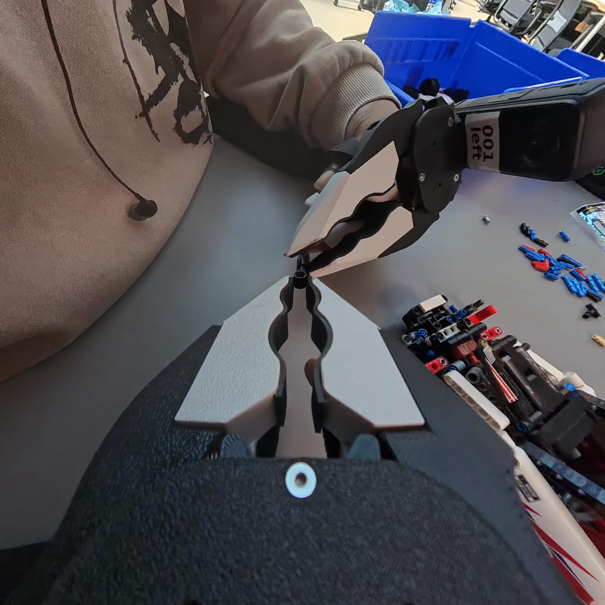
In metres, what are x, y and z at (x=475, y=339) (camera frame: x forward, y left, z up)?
(0.197, -0.134, -0.029)

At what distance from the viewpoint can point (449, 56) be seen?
464mm

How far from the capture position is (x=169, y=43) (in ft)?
0.646

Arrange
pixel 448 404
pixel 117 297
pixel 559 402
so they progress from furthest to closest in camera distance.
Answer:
pixel 117 297 → pixel 559 402 → pixel 448 404

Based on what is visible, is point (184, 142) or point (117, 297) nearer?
point (117, 297)

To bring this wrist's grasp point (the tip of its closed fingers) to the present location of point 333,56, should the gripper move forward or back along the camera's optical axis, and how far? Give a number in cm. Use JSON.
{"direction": "forward", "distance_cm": 7.0}

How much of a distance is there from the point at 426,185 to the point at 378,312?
105 mm

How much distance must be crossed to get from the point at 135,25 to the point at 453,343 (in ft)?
0.978

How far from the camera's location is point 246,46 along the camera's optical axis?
0.835 ft

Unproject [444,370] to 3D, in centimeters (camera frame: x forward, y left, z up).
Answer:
(17.6, -9.9, -4.7)

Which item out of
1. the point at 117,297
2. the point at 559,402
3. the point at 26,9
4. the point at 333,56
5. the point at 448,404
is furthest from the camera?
the point at 333,56

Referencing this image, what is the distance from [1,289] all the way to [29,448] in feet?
0.278

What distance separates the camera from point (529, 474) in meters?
0.131

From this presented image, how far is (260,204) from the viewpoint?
0.261m

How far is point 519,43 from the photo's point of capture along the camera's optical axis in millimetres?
426

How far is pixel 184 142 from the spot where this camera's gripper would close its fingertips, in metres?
0.184

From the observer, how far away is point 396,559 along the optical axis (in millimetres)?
40

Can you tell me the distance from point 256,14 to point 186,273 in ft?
0.866

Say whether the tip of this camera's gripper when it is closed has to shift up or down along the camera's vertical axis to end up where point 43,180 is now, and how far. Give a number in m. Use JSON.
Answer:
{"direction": "up", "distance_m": 0.048}

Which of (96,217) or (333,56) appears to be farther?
(333,56)

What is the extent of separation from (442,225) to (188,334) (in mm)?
300

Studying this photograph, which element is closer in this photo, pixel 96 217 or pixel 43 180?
pixel 43 180

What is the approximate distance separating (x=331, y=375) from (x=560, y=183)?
58.8cm

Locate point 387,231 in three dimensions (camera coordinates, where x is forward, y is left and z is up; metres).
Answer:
(0.190, -0.063, 0.053)

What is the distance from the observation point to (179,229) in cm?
22.6

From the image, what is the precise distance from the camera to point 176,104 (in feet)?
0.691

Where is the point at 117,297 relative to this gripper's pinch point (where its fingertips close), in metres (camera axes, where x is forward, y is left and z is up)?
(0.029, 0.133, -0.011)
